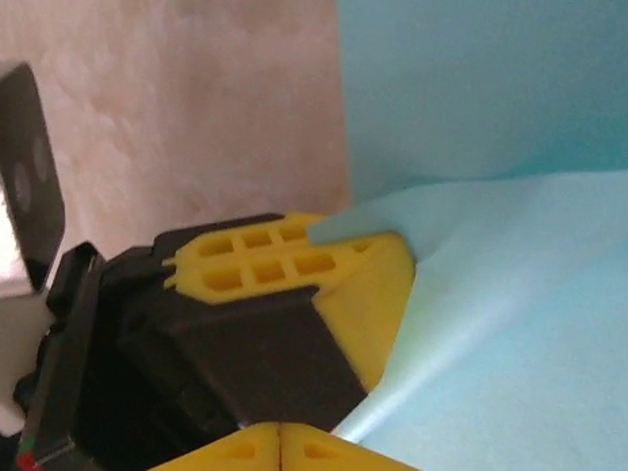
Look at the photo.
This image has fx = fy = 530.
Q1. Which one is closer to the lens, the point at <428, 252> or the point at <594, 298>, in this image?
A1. the point at <594, 298>

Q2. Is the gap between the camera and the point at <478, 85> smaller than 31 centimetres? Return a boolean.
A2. true

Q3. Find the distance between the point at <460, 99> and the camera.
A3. roughly 13.8 centimetres

